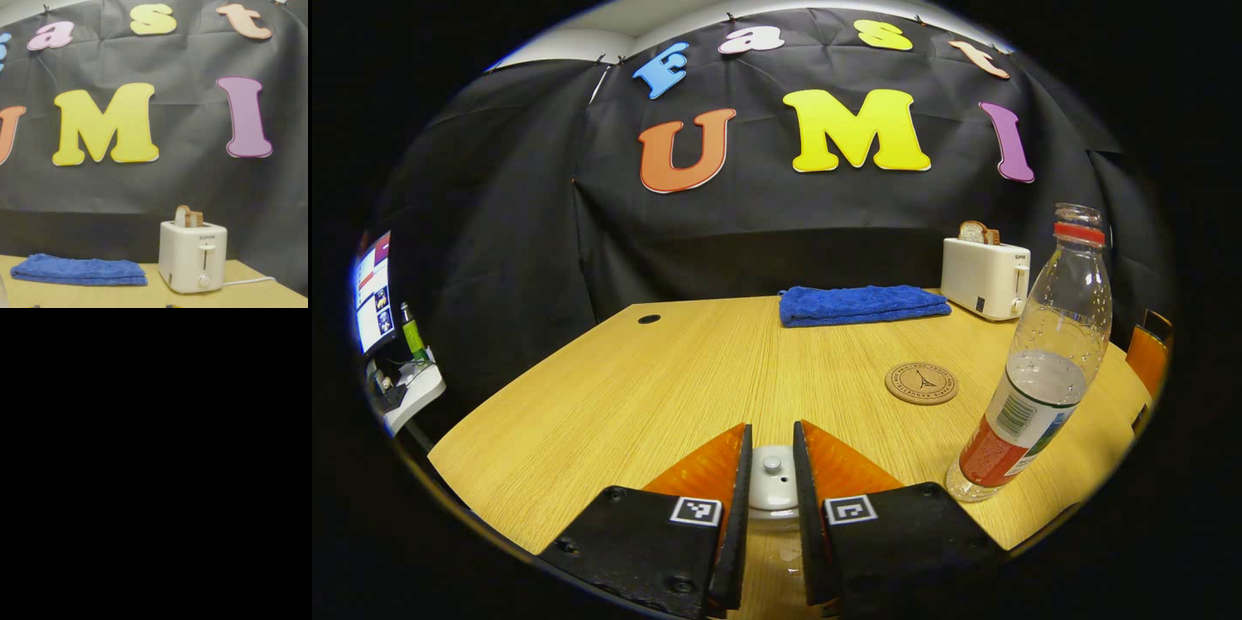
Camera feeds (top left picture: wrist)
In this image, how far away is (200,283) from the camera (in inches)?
16.81

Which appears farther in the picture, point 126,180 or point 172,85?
point 172,85

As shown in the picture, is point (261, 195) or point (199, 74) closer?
point (261, 195)

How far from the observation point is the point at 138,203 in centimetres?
69.5

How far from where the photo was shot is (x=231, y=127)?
2.392ft

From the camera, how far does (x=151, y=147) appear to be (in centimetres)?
74.6

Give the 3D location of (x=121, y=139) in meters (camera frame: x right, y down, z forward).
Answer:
(-0.102, -0.054, 0.766)

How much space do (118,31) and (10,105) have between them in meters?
0.609

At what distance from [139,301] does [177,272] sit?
107 mm

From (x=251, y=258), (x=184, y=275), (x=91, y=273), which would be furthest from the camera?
(x=251, y=258)

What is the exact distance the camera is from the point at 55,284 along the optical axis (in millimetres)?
459

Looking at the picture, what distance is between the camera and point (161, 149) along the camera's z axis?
2.428ft

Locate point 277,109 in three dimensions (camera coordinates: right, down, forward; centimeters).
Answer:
(42.0, -18.9, 73.7)

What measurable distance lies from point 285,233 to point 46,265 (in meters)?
0.706

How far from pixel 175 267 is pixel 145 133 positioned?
0.460 metres

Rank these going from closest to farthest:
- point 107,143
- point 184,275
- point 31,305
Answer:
point 31,305 < point 184,275 < point 107,143

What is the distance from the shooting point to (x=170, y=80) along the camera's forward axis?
2.725 ft

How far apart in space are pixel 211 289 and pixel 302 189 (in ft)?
1.465

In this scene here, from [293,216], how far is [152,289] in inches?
18.92

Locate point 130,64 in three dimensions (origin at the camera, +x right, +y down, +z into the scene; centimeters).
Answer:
(-7.4, -40.1, 88.5)

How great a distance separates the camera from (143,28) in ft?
3.180

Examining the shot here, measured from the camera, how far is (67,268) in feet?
1.723
